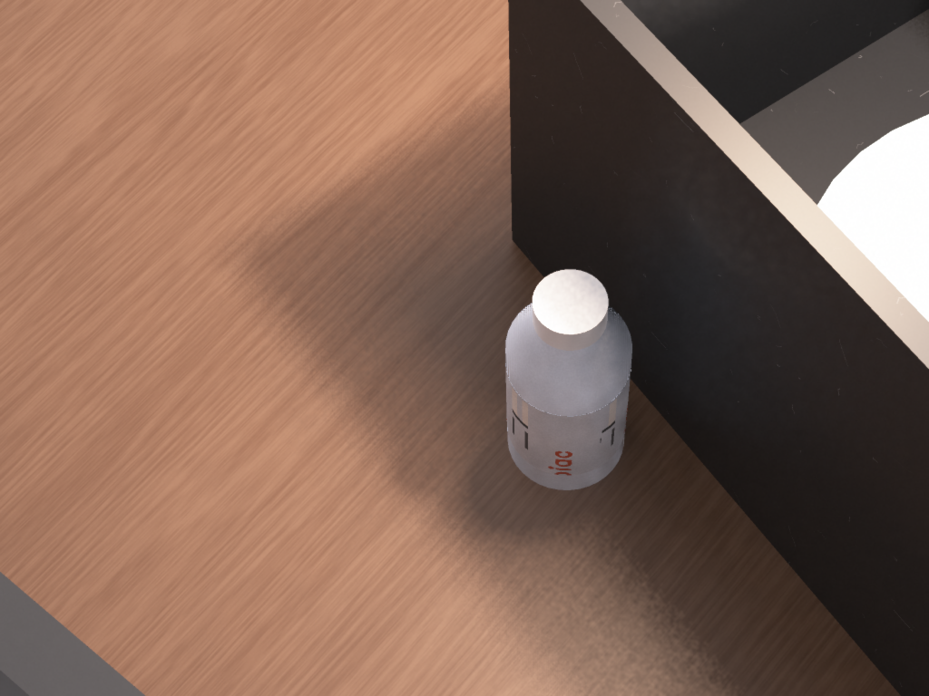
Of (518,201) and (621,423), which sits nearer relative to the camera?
(621,423)

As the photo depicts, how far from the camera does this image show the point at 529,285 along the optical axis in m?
0.92

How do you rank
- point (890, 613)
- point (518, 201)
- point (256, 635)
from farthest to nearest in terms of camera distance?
1. point (518, 201)
2. point (256, 635)
3. point (890, 613)

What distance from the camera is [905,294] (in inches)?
33.81

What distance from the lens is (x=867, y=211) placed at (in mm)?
871

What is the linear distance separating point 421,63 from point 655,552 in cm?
28.8

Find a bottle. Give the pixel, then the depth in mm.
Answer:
[567,382], 789 mm

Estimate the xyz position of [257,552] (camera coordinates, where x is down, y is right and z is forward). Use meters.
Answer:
(0.089, -0.090, 0.855)

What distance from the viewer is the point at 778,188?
2.217 ft

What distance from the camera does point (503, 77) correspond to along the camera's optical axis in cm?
97.9

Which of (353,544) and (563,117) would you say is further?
(353,544)

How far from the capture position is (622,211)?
793mm

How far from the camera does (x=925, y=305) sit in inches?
33.73

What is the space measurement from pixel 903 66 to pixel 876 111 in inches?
1.23

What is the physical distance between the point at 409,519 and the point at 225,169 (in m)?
0.21

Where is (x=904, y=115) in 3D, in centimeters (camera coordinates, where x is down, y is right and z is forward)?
(-11.3, 21.4, 95.5)

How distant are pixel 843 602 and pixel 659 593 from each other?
0.08 m

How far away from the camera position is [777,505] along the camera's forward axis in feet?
2.69
